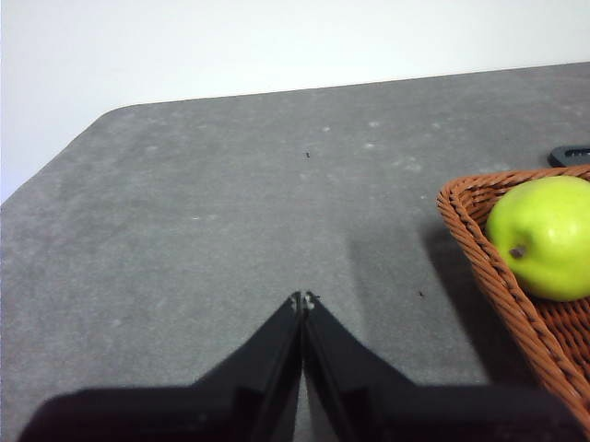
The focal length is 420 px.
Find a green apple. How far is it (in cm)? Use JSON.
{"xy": [544, 236], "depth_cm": 22.3}
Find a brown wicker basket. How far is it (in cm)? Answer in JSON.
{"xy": [478, 239], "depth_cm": 23.4}
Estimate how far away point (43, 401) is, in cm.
24.7
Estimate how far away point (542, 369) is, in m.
0.179
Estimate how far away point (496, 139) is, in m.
0.495
